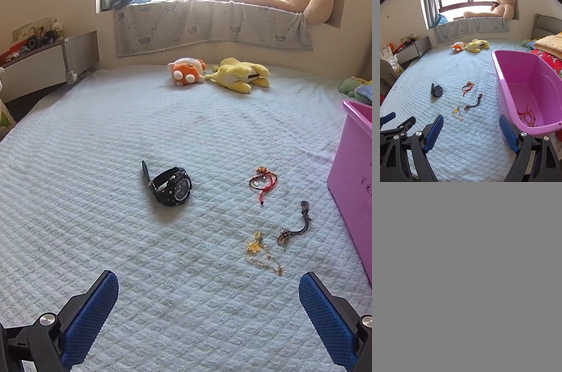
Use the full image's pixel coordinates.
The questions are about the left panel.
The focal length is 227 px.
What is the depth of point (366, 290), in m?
0.281
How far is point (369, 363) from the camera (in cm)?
4.4
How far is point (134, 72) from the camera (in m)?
0.942
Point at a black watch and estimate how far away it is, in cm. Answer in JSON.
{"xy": [171, 187], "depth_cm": 35.7}
